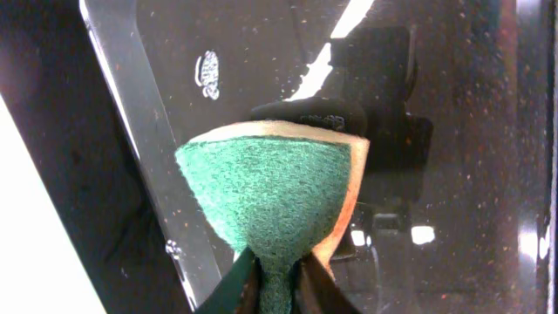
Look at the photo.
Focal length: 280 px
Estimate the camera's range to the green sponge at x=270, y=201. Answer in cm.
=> Roughly 7.9 cm from the viewpoint.
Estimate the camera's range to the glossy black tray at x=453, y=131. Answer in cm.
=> Roughly 10.2 cm from the viewpoint.
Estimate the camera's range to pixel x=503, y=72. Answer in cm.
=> Roughly 9.3 cm from the viewpoint.
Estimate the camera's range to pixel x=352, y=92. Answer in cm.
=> Roughly 10.8 cm from the viewpoint.
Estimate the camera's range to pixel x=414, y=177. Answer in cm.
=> Roughly 11.1 cm from the viewpoint.
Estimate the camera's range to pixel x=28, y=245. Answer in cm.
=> Roughly 19.4 cm from the viewpoint.
